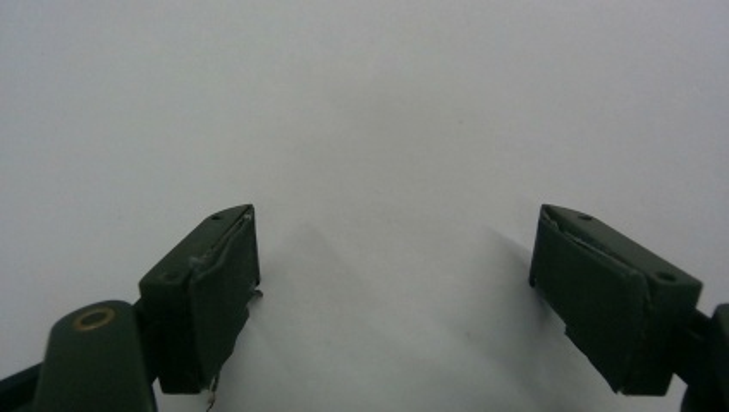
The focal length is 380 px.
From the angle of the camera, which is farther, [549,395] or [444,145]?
[444,145]

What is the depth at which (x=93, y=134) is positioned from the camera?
13.0cm

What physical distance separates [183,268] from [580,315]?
7.5 cm

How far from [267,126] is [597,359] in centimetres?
11.5

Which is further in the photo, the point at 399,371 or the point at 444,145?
the point at 444,145

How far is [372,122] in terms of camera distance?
133mm

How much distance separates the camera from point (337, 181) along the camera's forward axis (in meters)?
0.121

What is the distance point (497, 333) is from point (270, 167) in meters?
0.085

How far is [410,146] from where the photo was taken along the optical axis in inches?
5.03

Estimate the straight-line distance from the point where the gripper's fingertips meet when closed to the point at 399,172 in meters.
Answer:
0.021

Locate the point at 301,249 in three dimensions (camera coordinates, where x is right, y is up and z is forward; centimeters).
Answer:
(-1.8, -1.3, 11.0)

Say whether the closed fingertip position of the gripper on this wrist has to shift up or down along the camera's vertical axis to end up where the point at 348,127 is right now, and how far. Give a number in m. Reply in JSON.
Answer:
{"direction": "up", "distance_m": 0.034}

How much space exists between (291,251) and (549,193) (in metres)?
0.083

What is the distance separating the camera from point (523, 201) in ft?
0.387

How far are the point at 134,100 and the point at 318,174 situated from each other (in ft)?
0.254

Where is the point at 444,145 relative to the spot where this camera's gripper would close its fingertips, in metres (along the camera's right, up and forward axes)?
(0.019, 0.027, 0.016)

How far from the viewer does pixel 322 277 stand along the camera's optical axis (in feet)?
0.348

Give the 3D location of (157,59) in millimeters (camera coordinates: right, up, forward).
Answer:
(-83, 59, 148)

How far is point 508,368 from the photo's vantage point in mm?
95

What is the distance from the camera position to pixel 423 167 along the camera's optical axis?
0.124 m

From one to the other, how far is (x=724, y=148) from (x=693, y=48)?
0.053 m

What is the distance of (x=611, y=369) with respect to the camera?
0.066m

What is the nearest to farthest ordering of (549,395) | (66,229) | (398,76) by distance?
(549,395) < (66,229) < (398,76)

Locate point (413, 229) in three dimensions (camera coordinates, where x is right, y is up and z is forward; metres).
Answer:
(0.015, -0.007, 0.113)

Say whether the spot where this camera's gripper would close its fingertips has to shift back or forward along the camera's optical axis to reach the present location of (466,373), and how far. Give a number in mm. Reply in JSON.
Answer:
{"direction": "back", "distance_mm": 18}

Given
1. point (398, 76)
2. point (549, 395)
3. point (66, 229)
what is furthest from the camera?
point (398, 76)
